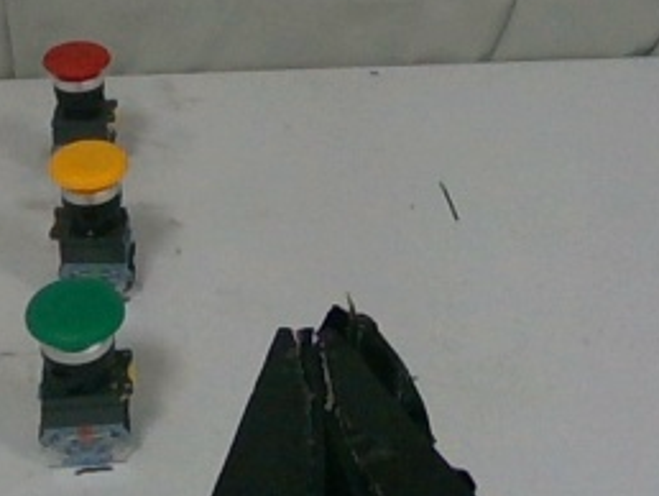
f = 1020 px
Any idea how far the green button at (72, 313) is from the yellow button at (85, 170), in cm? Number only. 9.9
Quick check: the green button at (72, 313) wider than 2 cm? yes
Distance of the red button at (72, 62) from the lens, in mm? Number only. 572
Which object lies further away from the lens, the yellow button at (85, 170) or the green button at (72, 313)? yellow button
